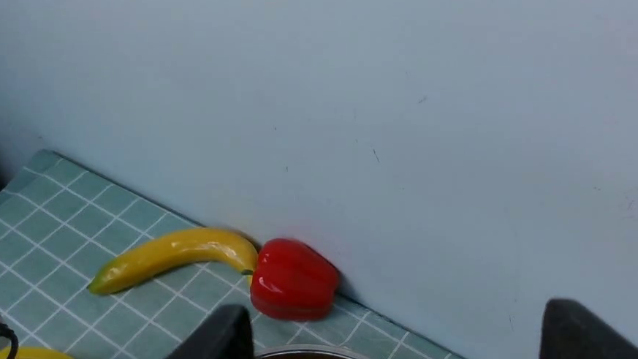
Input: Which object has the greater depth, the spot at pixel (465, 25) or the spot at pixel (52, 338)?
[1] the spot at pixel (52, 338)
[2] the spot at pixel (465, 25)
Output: 1
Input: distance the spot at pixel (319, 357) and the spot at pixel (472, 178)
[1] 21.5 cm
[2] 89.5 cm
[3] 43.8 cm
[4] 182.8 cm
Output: 1
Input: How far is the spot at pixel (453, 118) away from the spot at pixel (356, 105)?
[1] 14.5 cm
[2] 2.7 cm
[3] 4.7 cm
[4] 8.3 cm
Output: 4
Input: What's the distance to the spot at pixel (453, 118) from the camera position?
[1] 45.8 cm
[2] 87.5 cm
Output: 1
